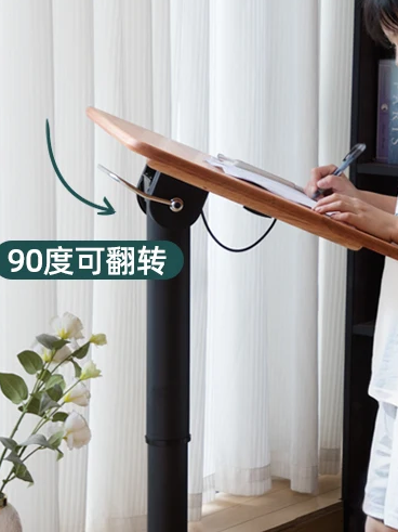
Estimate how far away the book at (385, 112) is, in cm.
295.7
